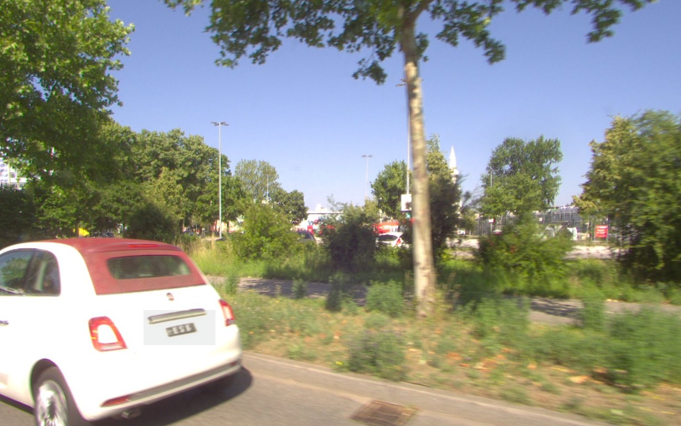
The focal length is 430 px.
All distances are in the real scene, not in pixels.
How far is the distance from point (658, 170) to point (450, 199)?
5.53 meters

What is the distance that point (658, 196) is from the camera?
362 inches

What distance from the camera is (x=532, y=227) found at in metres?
11.1

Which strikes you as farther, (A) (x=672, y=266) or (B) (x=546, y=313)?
(A) (x=672, y=266)

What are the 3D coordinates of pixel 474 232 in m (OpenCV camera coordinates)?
(4.26, 0.59, 13.73)

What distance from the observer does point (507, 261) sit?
12.7 meters

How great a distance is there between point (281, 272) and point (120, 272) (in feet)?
41.2

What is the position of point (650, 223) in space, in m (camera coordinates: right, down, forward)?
(7.04, 0.25, 9.89)

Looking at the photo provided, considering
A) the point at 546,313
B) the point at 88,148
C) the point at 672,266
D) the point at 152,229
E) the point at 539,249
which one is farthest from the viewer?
the point at 152,229

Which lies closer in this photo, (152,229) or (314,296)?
(314,296)

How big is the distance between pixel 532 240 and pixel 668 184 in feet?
10.3

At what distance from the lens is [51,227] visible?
29.1 m

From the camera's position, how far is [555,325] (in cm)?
708

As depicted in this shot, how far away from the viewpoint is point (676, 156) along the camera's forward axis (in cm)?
993

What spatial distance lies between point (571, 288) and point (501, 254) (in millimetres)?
2126

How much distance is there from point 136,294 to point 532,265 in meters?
10.9

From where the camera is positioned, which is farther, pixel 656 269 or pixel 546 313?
pixel 656 269

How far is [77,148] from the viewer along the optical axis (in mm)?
14630

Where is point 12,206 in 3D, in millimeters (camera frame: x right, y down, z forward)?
(-21434, -426, 27895)

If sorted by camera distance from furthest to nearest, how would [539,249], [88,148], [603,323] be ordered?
[88,148], [539,249], [603,323]

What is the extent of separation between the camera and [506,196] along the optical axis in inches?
2095

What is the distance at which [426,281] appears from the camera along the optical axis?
19.6ft

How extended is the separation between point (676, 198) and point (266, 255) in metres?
12.6
